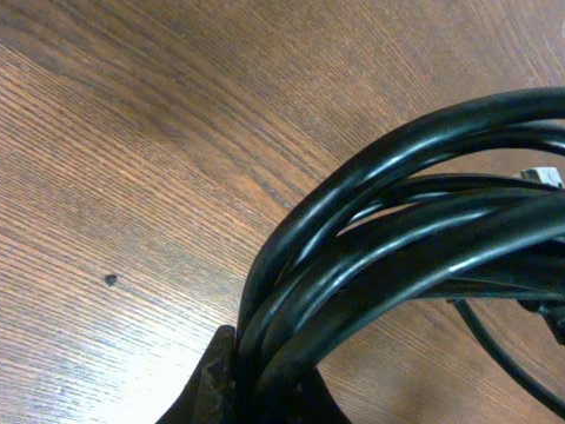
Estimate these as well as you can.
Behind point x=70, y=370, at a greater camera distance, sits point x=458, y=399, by 142 millimetres.
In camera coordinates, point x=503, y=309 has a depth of 309 millimetres.
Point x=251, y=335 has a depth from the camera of 81 millimetres.
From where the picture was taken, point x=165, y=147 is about 164 millimetres away.
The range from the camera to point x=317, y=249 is 80 millimetres.
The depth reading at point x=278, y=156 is 191 millimetres.
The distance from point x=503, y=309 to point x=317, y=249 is 292 millimetres.
